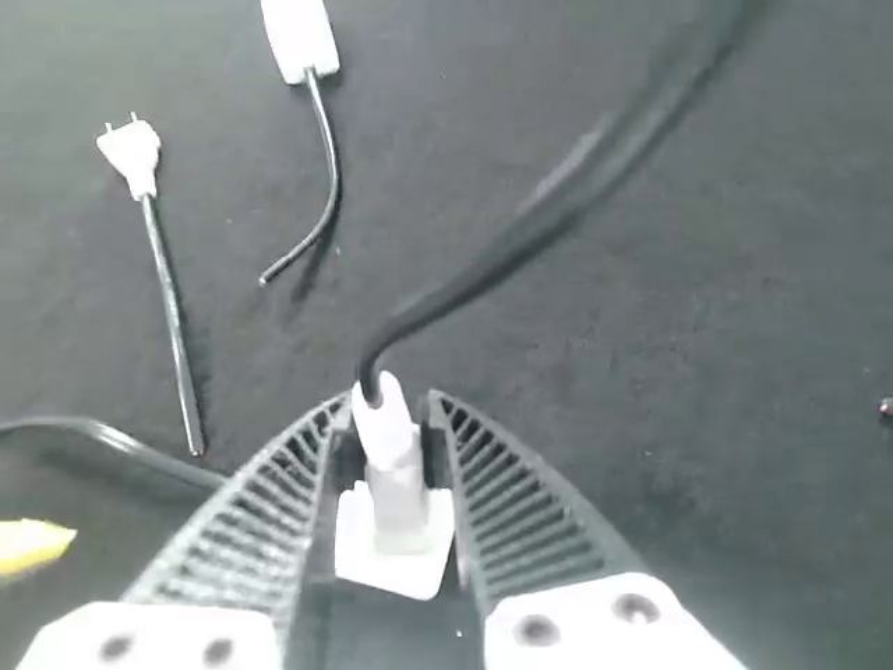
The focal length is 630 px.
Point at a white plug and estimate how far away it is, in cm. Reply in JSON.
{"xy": [392, 482], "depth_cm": 12.4}
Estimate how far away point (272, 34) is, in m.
0.29
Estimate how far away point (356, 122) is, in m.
0.28
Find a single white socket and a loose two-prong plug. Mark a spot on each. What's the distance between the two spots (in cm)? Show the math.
Single white socket: at (300, 34), depth ~ 29.2 cm
Loose two-prong plug: at (130, 155), depth ~ 28.1 cm
Gap in the image plane ~ 9.3 cm
Depth gap = 29.2 - 28.1 = 1.1 cm
Straight-line distance = sqrt(gap in the image plane**2 + depth gap**2) = sqrt(9.3**2 + 1.1**2) = 9.4 cm
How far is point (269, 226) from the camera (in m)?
0.26
